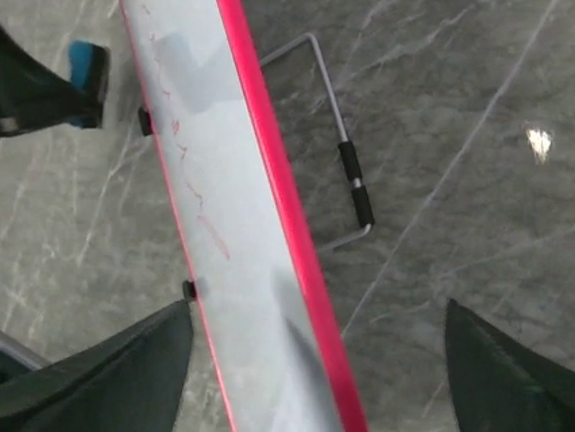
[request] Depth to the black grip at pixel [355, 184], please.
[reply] around 14.3 in
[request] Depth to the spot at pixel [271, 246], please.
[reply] around 6.1 in
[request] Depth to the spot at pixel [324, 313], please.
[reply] around 5.2 in
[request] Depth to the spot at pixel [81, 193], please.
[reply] around 21.9 in
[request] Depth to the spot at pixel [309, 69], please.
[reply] around 15.3 in
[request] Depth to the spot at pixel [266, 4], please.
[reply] around 16.3 in
